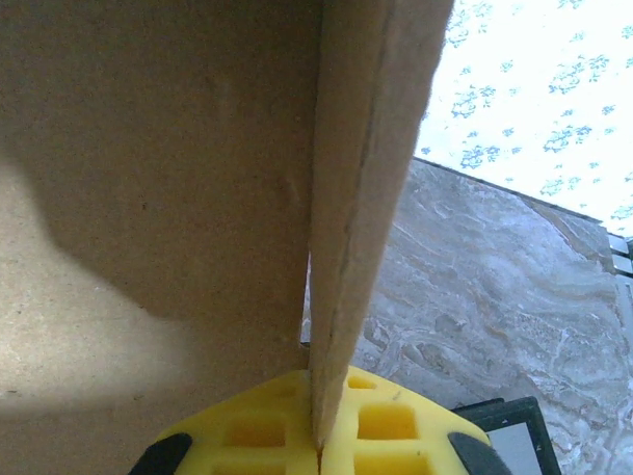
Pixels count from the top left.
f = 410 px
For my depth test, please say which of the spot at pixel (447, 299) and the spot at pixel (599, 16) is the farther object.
It would be the spot at pixel (447, 299).
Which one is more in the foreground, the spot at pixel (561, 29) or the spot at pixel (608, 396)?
Should be the spot at pixel (561, 29).
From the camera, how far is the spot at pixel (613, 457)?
0.406 m, roughly.
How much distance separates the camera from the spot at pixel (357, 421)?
0.069 m or so.
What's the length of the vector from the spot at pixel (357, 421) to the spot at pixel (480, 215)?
Straight line: 0.450 m.
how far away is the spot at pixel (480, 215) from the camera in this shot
0.476 m from the camera.
